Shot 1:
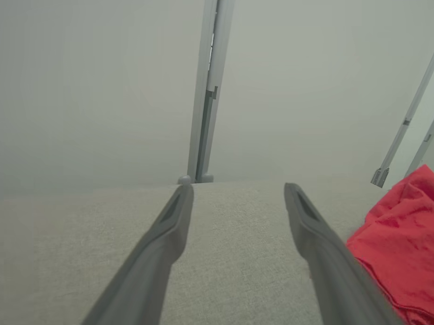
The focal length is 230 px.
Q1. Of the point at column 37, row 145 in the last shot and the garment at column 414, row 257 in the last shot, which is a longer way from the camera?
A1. The point at column 37, row 145 in the last shot

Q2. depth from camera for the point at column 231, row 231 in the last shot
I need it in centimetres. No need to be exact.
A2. 29 centimeters

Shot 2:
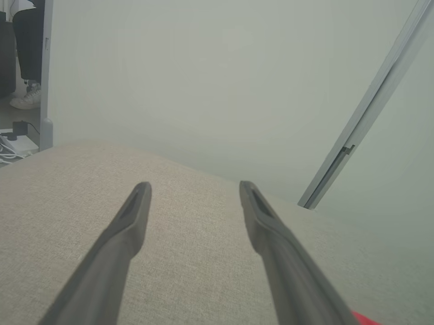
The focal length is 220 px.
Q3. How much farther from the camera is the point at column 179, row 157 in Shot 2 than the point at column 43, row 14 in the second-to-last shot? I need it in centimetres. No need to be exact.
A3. 36 centimeters

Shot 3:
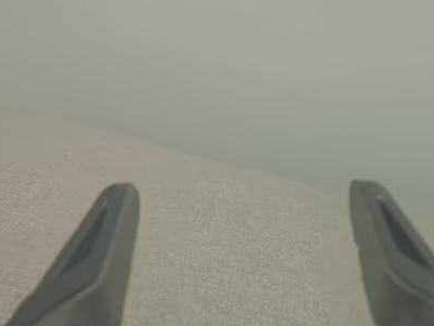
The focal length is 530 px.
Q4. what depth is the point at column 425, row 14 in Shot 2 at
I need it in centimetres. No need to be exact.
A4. 59 centimeters

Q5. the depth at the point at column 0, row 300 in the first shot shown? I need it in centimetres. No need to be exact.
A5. 18 centimeters

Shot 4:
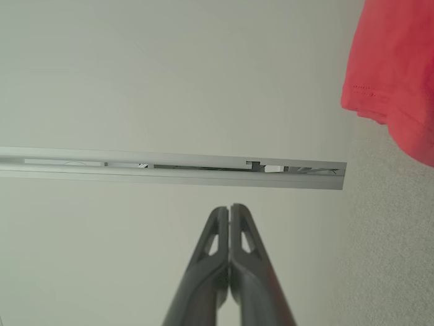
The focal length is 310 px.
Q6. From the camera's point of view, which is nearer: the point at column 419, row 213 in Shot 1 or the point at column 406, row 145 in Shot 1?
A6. The point at column 419, row 213 in Shot 1

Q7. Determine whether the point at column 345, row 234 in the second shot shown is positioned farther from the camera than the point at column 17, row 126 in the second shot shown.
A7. No

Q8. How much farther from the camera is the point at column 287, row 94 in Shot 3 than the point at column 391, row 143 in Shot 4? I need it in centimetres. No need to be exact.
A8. 45 centimeters

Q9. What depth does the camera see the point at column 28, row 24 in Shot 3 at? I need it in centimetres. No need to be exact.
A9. 73 centimeters

